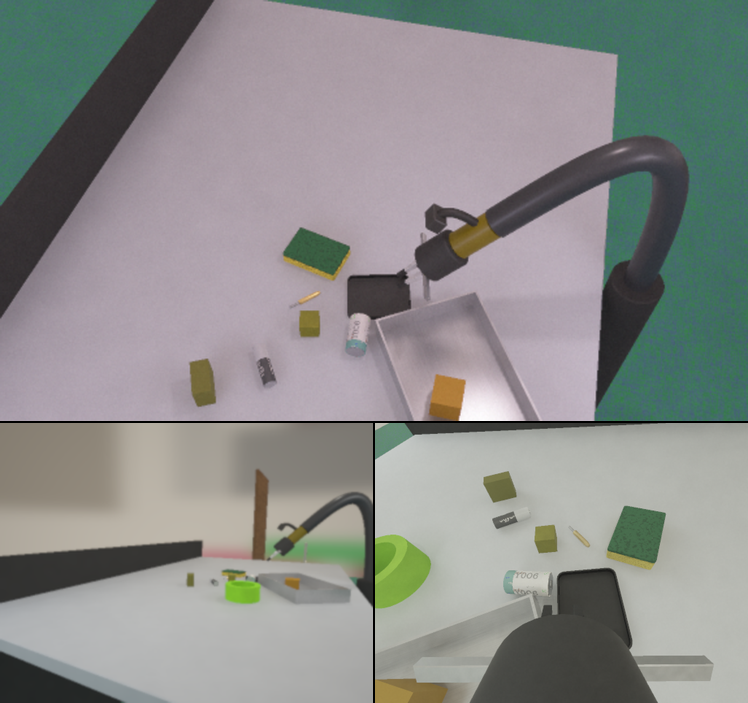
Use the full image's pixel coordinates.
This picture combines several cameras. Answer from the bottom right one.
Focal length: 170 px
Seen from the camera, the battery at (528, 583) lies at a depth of twenty-two centimetres.
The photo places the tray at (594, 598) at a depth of twenty-two centimetres.
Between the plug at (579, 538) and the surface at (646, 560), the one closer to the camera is the surface at (646, 560).
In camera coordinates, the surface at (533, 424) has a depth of fifty-eight centimetres.
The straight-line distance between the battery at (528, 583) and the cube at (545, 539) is eight centimetres.
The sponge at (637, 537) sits twenty-five centimetres from the camera.
